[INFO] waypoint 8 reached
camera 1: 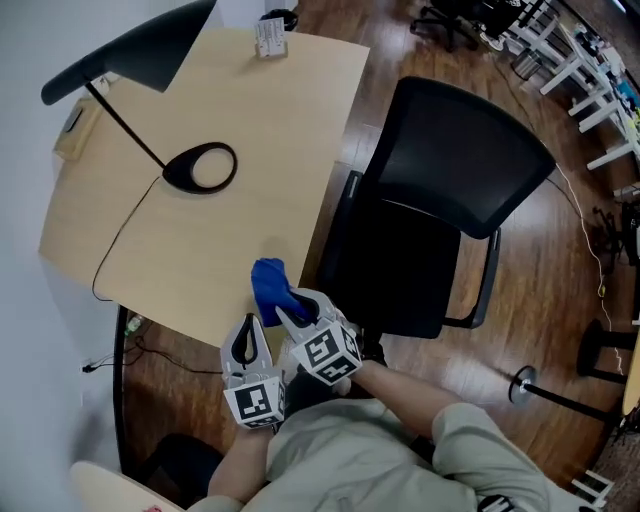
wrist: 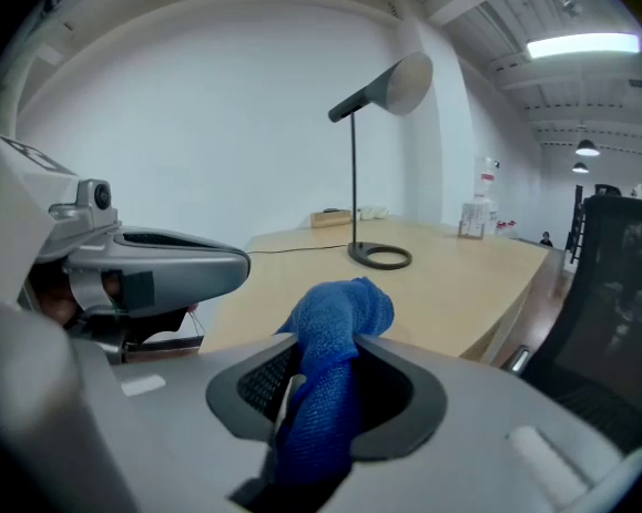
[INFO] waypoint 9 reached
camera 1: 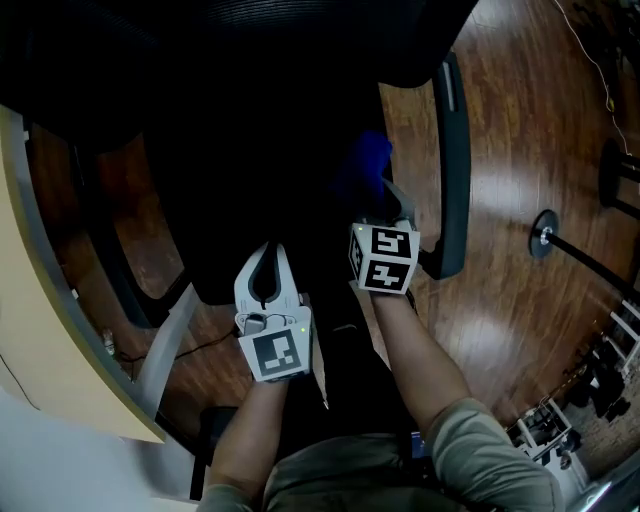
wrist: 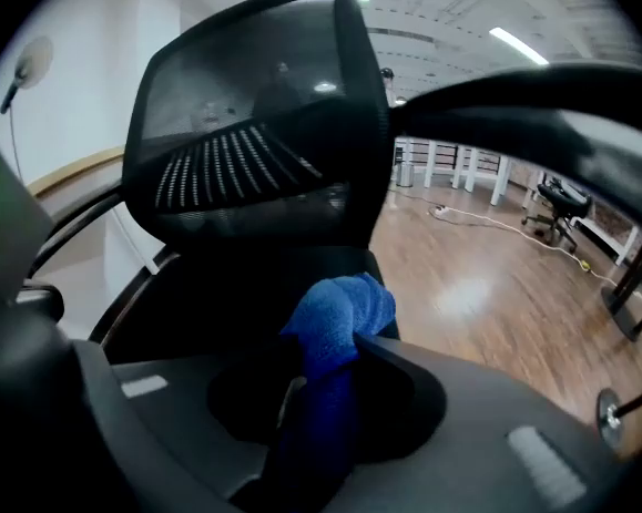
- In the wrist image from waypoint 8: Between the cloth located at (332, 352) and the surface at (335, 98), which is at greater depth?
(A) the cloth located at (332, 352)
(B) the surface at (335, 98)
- B
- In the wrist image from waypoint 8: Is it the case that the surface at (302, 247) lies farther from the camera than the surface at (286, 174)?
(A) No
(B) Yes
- A
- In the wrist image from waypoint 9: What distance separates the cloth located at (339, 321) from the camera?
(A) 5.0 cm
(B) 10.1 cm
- B
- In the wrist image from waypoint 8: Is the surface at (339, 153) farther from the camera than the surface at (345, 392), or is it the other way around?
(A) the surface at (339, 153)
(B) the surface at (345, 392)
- A
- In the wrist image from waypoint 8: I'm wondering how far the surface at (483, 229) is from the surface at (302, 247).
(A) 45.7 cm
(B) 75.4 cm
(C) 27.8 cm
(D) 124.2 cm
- B
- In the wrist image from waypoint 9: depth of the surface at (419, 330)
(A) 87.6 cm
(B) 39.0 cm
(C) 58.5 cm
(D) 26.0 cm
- C
